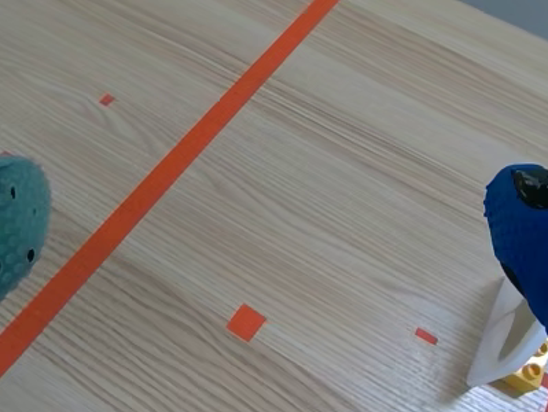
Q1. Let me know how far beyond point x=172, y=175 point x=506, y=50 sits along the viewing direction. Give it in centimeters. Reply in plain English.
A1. Point x=506, y=50 is farther by 8.1 cm.

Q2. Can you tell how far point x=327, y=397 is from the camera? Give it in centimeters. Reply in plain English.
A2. 34.3 cm from the camera.

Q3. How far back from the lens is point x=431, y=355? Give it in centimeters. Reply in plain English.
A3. It's about 35.7 cm away.

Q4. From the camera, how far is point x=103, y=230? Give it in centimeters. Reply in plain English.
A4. 38.9 cm.

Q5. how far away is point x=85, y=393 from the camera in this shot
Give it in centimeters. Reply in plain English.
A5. Depth: 33.9 cm.

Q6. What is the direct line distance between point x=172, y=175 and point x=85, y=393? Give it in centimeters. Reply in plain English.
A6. Just about 15.8 cm.

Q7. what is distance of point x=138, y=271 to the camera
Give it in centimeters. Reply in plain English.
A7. It's about 37.6 cm away.

